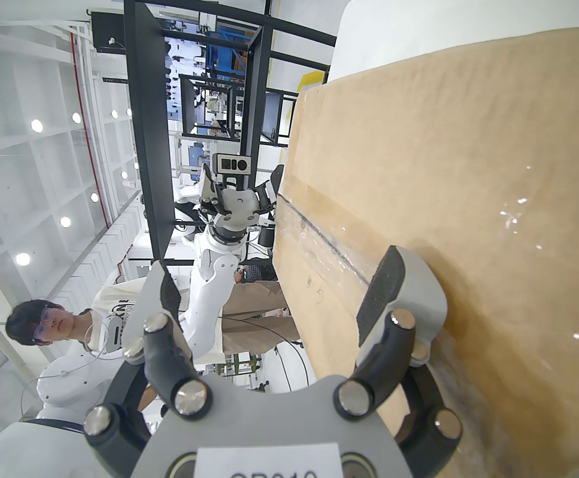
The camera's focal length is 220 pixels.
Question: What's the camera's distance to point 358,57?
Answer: about 40.6 centimetres

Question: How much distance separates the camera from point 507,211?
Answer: about 6.8 centimetres

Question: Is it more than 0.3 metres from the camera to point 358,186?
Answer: no

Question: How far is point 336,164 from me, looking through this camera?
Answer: about 16.4 centimetres

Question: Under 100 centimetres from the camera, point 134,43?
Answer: yes

